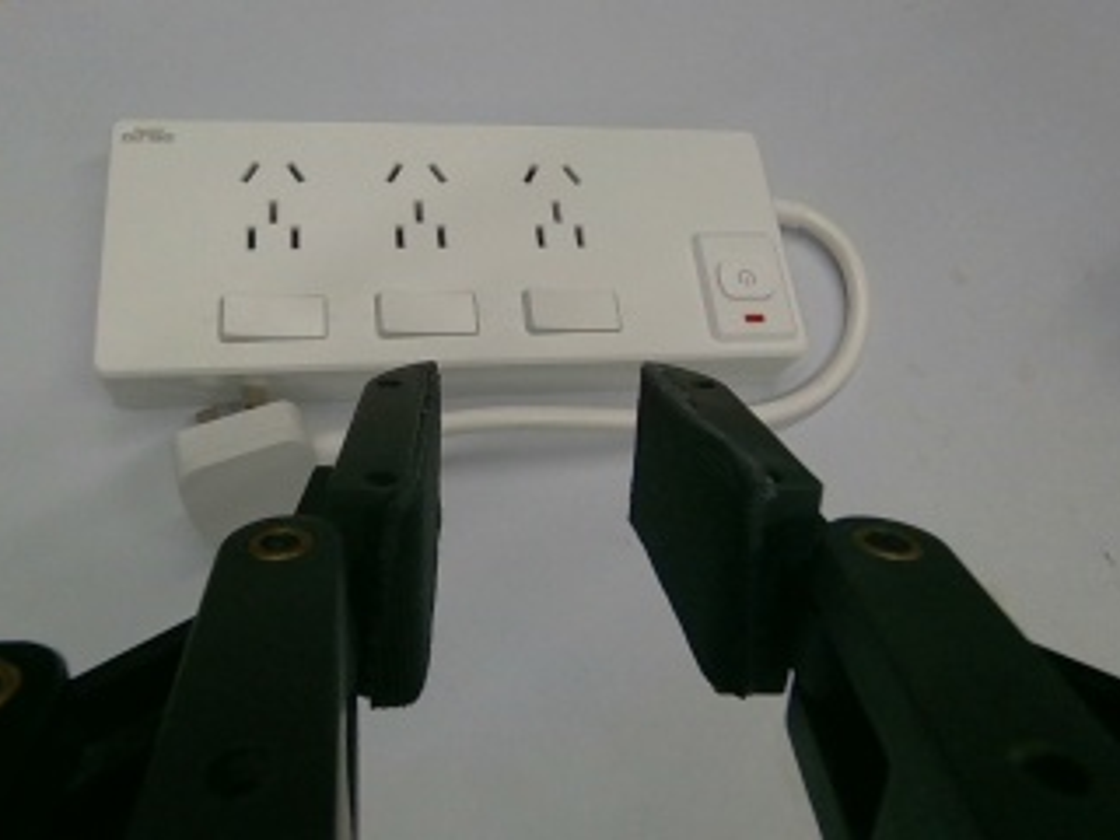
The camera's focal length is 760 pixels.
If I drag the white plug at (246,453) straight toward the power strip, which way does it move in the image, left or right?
Right.
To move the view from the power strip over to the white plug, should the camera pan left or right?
Left.
